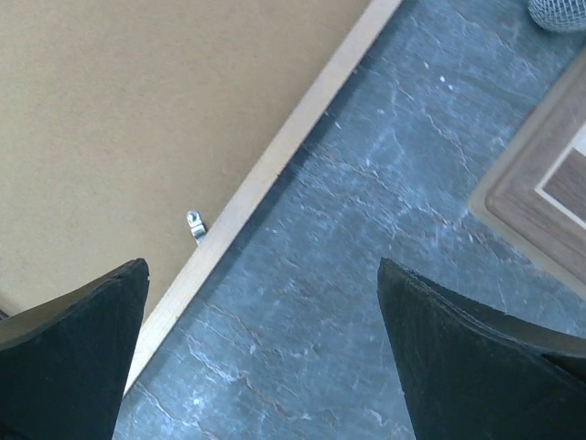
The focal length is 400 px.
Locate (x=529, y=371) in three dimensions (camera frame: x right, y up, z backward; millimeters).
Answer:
(39, -25, -67)

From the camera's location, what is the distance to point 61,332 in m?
0.08

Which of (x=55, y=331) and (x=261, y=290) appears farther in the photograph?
(x=261, y=290)

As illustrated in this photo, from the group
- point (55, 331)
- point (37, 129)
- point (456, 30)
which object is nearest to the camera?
point (55, 331)

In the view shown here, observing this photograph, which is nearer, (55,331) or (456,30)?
(55,331)

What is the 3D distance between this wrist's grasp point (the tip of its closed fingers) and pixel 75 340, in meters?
0.07

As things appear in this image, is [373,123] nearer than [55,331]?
No

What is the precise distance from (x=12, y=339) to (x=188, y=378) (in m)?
0.19

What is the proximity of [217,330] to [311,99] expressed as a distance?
0.498 ft

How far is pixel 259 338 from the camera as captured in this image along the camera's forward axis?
245 millimetres

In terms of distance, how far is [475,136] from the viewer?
25.9 cm

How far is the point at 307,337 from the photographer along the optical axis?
0.810 feet

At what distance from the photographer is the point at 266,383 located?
24.4cm

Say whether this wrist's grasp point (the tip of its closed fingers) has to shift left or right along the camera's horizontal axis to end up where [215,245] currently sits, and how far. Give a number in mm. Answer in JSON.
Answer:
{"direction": "left", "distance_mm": 33}

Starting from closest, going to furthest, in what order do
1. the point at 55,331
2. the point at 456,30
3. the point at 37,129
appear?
the point at 55,331 → the point at 37,129 → the point at 456,30

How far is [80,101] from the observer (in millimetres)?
236

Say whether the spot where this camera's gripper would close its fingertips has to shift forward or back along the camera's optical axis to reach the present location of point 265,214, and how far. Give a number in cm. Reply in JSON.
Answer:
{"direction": "forward", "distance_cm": 10.0}

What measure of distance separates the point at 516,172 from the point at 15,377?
0.25 metres

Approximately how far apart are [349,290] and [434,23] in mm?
180

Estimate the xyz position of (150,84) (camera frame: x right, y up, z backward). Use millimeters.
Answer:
(-88, 84, -239)

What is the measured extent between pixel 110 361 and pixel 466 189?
22.7 centimetres

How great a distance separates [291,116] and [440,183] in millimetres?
104

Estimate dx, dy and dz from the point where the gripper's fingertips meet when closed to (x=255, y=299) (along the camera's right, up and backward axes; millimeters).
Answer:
(-11, -32, -97)

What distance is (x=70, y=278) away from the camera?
232 mm

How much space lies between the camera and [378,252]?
0.25 m

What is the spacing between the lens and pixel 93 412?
0.10 metres

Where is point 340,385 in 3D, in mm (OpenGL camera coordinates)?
(29, -103, -247)
